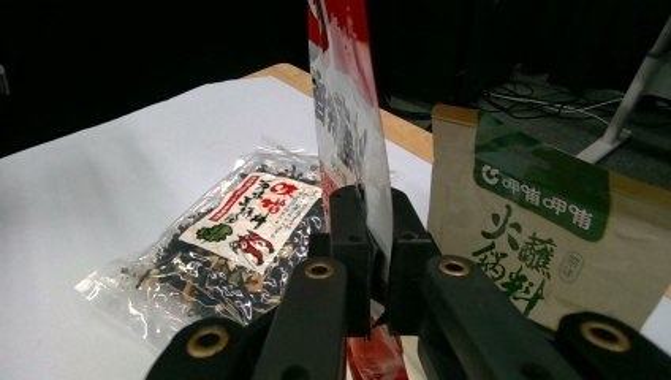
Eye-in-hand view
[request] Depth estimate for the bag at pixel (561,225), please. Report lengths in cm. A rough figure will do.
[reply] Close to 17 cm.
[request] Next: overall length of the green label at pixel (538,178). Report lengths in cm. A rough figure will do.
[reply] It measures roughly 7 cm.
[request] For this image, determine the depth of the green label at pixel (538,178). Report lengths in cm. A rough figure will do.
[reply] The green label at pixel (538,178) sits about 17 cm away.
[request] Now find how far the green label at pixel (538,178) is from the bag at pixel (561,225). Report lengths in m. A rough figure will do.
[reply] It comes to 0.03 m.
